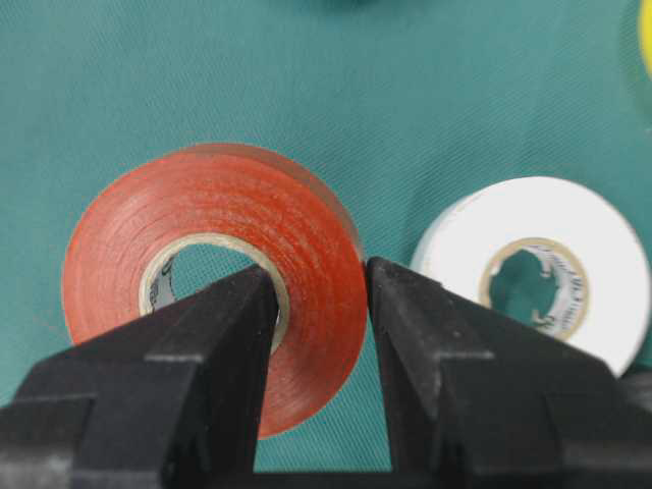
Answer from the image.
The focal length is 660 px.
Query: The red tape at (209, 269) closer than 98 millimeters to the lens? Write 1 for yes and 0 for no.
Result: 0
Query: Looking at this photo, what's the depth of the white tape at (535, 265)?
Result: 23.1 centimeters
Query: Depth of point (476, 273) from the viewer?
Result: 21.1 centimeters
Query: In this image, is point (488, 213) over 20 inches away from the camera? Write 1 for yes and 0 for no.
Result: 0
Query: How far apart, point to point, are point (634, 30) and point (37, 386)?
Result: 23.1 centimeters
